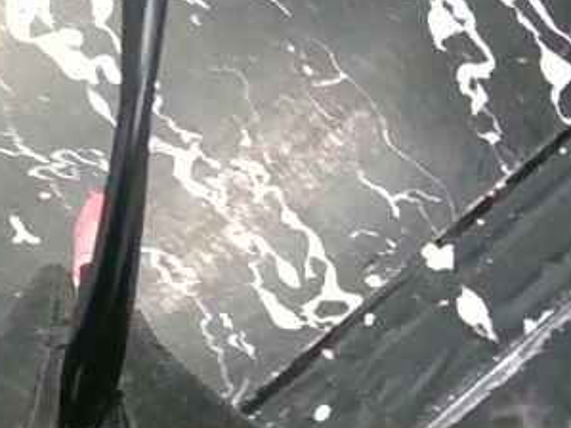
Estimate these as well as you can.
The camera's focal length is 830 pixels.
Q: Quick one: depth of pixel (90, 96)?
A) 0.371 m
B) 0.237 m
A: A
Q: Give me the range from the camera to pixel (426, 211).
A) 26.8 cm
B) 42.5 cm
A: B
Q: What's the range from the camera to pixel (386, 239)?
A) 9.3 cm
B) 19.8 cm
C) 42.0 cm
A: C
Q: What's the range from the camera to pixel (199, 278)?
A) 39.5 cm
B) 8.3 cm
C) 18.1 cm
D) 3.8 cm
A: A
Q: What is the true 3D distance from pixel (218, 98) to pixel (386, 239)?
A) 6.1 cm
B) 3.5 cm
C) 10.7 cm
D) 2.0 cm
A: C
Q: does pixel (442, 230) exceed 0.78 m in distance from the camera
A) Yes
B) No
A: B
